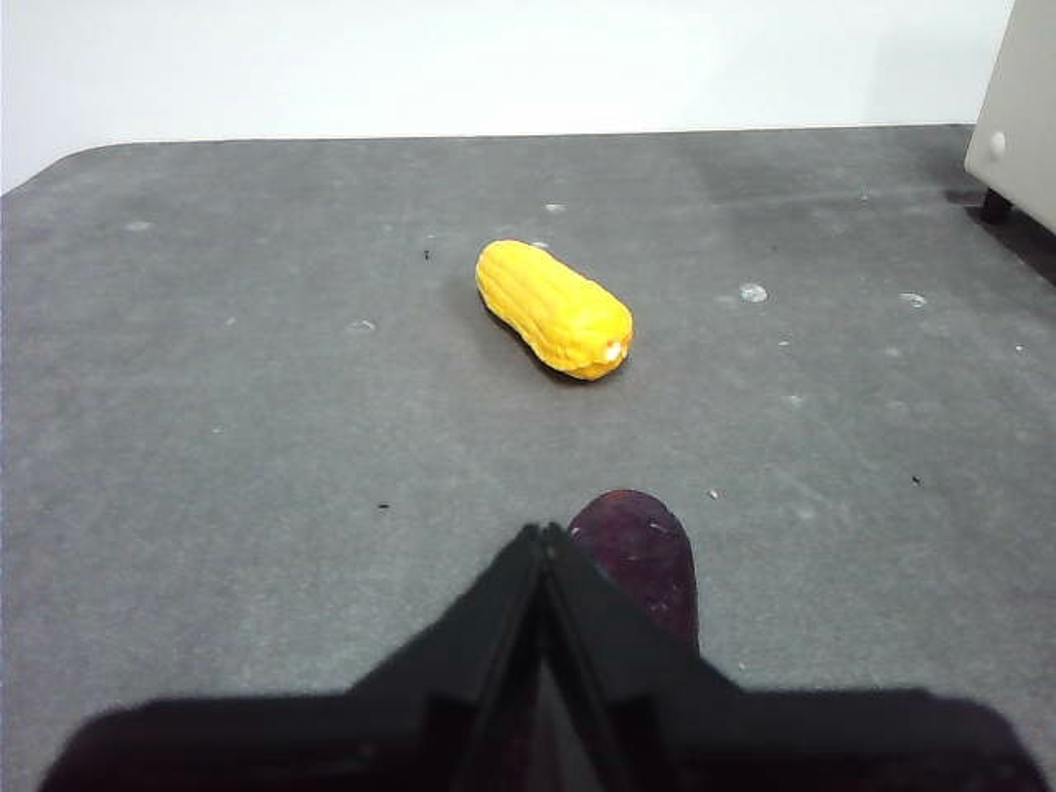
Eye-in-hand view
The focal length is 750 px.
In the real world, how wide is the yellow corn cob at (553, 307)?
Options: 11.3 cm | 2.9 cm | 4.6 cm | 7.2 cm
-> 4.6 cm
